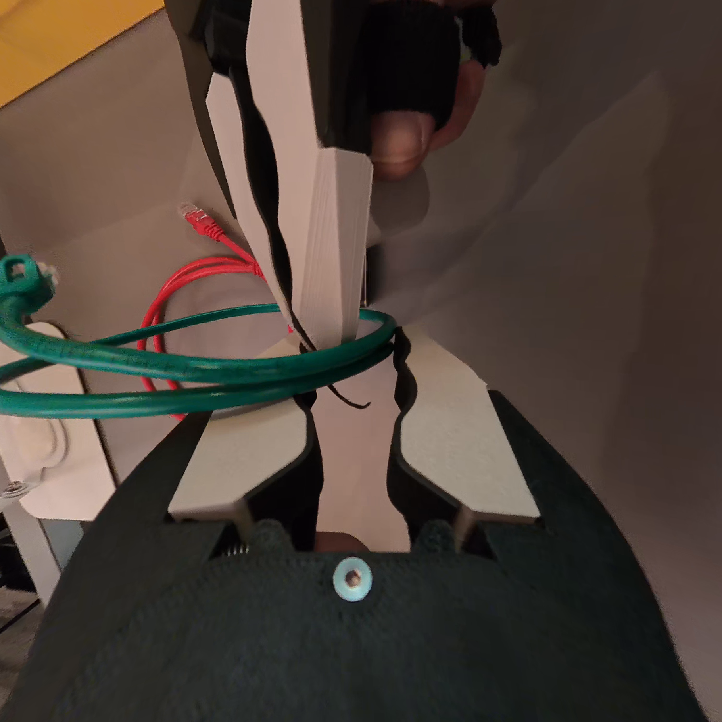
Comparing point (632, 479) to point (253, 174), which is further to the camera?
point (632, 479)

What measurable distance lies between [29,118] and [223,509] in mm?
411

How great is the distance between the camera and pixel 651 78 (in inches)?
6.87

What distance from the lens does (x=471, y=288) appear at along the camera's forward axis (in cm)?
21.9

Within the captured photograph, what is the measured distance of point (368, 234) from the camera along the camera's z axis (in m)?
0.227

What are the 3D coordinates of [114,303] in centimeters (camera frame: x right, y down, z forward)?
(-23.0, -5.4, 29.3)

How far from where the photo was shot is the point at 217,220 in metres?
0.251

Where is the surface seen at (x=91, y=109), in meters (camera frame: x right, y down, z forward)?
(-0.221, -0.206, 0.255)

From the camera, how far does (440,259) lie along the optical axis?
0.220 meters

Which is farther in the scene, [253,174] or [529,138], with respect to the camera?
[529,138]

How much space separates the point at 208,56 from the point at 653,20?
0.757 ft

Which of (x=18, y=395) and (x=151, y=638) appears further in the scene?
(x=18, y=395)

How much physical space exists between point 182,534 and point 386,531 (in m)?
0.254

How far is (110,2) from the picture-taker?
210 mm

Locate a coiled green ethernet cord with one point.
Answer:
(180,372)

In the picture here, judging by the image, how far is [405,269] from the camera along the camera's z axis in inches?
8.92

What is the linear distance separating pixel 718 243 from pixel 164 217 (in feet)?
1.235

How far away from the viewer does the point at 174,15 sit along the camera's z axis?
9.9 cm
